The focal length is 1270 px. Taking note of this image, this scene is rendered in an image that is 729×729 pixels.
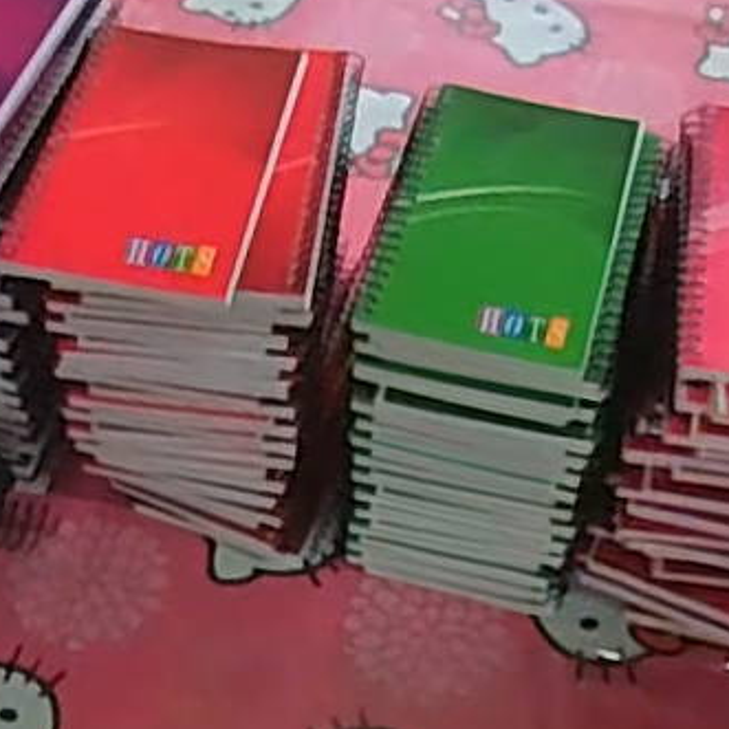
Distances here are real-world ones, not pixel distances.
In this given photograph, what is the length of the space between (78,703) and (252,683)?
2.79 inches

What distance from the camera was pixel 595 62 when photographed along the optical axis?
2.534ft

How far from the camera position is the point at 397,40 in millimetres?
776

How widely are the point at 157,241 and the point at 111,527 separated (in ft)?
0.575

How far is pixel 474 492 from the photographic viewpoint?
0.498 m

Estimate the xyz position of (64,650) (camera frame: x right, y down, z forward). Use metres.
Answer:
(-0.125, 0.119, 0.522)

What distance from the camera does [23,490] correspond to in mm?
566

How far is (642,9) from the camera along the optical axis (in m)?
0.812

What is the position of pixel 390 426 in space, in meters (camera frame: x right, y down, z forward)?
(0.010, 0.024, 0.481)

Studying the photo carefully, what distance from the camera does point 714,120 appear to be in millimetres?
489

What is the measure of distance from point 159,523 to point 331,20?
367 millimetres

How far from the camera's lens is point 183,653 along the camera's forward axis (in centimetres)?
52.7

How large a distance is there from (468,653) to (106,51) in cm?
28.3

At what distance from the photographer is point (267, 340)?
1.498 feet

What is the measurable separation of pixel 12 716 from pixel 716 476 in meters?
0.293

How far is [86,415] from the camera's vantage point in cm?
50.3

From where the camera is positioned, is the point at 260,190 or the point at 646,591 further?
the point at 646,591

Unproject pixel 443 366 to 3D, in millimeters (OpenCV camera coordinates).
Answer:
(28, 1, 447)

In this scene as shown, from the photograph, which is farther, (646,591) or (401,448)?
(646,591)

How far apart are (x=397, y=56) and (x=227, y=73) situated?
0.948 ft

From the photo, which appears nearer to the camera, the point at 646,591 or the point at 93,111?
the point at 93,111
